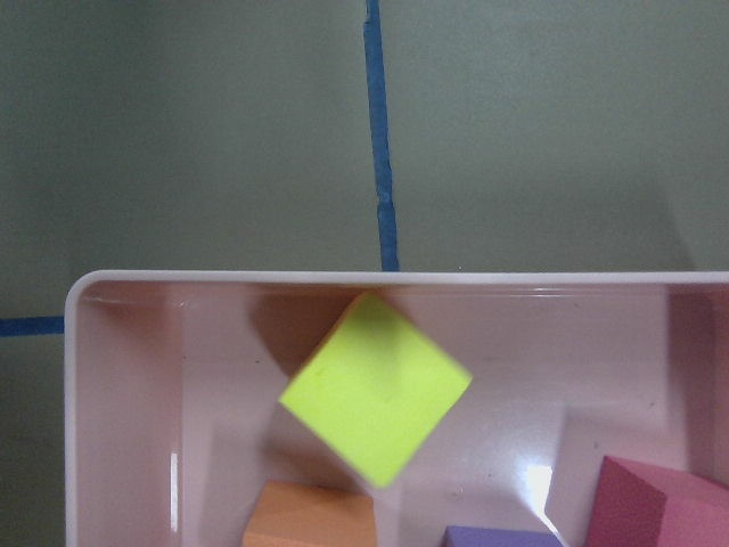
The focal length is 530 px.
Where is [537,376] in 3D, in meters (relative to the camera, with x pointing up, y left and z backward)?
(-0.057, -0.098, -0.301)

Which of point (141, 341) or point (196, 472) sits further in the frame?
point (196, 472)

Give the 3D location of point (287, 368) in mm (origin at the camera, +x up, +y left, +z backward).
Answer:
(-52, 44, -299)

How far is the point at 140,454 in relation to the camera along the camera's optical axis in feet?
0.837

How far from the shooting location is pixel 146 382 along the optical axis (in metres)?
0.259

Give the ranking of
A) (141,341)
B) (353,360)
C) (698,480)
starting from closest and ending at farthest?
(353,360) < (141,341) < (698,480)

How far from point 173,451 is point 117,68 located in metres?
0.219

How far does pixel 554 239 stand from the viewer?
304mm

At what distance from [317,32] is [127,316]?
18.9 centimetres

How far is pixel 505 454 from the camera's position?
0.985 ft

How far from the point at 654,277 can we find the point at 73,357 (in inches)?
8.80

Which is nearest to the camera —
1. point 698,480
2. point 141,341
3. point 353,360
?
point 353,360

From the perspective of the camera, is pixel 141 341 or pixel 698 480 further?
pixel 698 480

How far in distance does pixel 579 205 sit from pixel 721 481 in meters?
0.176

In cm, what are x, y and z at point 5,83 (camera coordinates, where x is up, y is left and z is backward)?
(11.1, 20.6, -30.2)

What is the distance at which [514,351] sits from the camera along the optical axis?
0.301m

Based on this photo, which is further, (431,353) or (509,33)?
(509,33)

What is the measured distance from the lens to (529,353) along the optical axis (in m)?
0.301

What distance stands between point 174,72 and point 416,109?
140 mm

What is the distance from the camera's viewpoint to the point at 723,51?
308 millimetres

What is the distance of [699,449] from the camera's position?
0.302 meters

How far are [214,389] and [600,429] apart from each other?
0.220m

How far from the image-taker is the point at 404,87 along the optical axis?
30.5 centimetres
